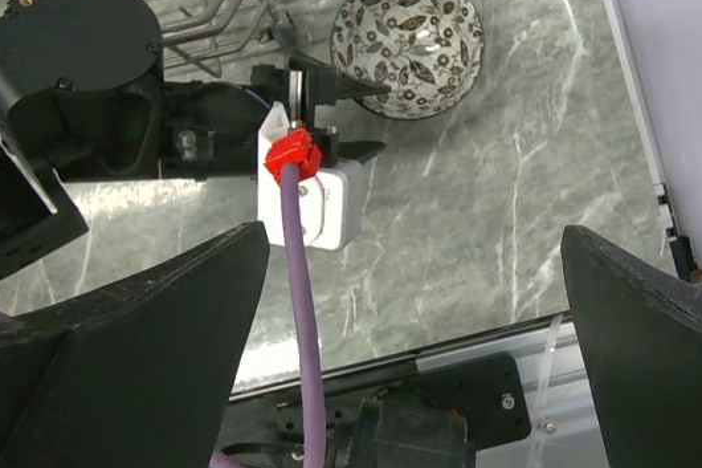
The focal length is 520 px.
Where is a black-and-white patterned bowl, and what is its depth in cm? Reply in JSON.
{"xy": [407, 33], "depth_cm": 44.3}
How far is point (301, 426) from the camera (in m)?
0.422
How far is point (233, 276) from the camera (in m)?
0.125
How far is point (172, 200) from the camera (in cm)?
44.1
